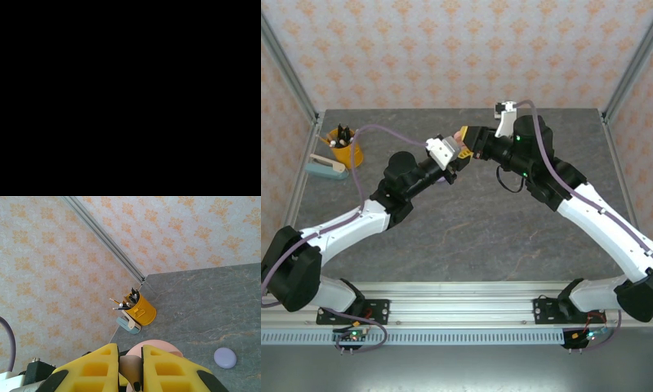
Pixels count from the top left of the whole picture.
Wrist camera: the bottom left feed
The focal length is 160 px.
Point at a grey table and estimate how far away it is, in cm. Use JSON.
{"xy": [204, 302], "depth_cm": 54.5}
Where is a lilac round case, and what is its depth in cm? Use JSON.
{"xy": [225, 358], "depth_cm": 38.3}
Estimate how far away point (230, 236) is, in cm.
48.6
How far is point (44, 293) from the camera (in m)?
0.626
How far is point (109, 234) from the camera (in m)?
0.771
